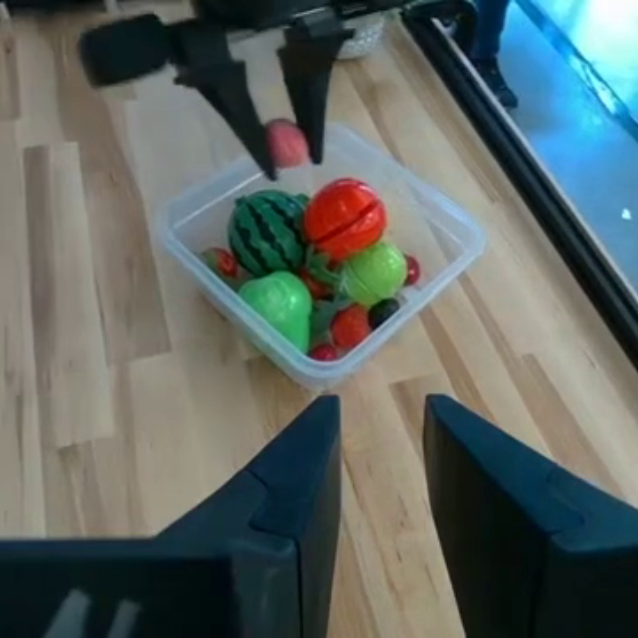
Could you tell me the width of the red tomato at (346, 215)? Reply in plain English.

0.054 metres, roughly.

